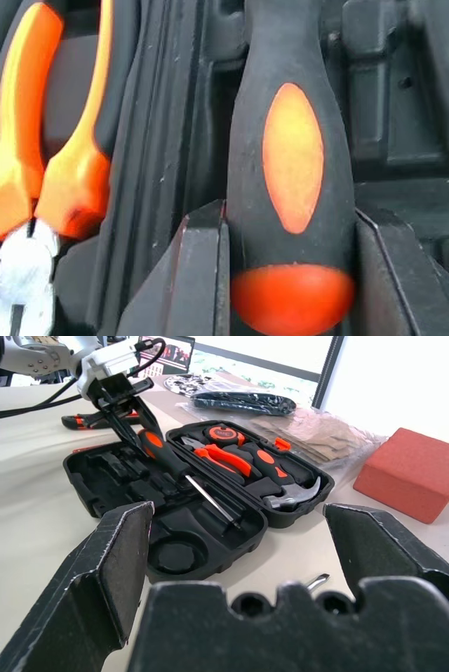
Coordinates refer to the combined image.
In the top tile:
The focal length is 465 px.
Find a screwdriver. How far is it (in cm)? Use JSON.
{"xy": [289, 177], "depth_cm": 8.4}
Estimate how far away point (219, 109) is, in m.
0.137
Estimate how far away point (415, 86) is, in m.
0.128
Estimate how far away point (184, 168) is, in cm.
12.8
